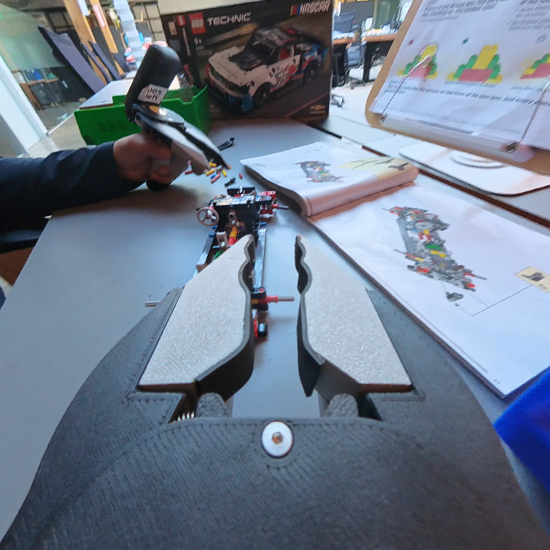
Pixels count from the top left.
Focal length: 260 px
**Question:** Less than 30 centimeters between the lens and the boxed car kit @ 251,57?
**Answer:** no

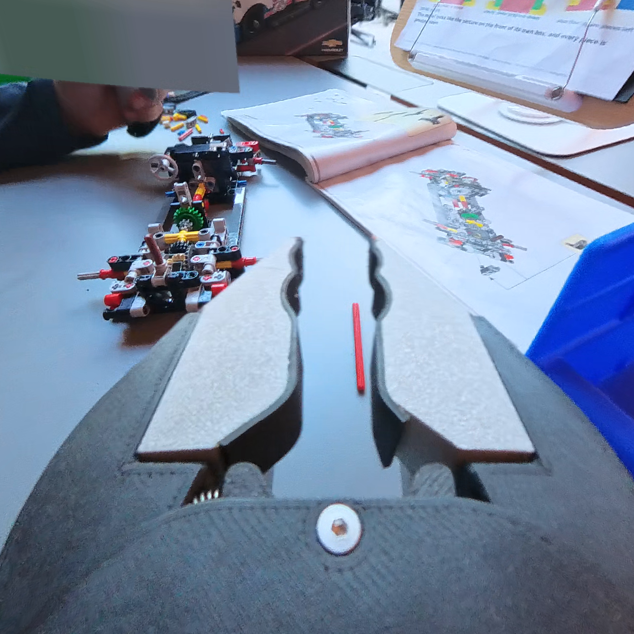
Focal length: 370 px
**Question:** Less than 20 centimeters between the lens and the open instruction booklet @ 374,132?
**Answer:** no

